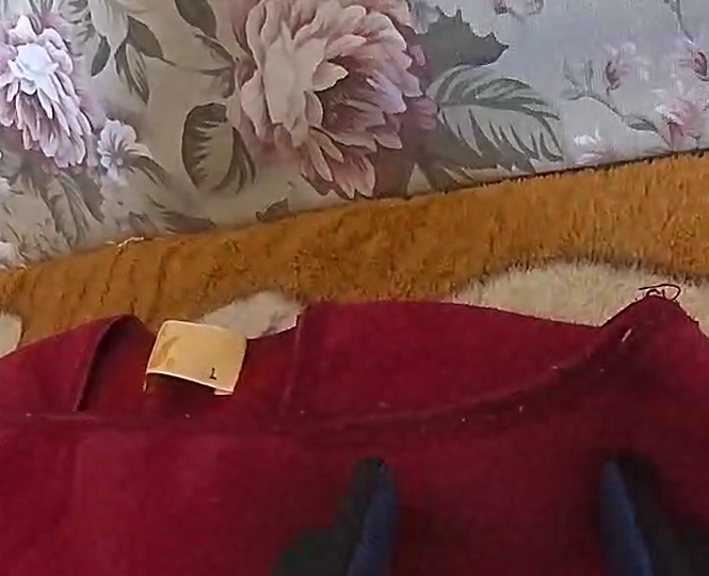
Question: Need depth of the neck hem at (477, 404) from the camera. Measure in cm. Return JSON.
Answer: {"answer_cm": 13.0}

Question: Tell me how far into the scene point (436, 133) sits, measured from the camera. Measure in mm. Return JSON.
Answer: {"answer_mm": 217}

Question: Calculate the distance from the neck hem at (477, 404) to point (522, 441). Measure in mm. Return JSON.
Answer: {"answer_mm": 14}

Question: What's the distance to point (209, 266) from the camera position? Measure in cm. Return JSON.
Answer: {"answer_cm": 26.4}

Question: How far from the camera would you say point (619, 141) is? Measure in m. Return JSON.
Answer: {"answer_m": 0.192}

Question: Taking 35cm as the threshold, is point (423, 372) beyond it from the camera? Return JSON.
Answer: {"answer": false}

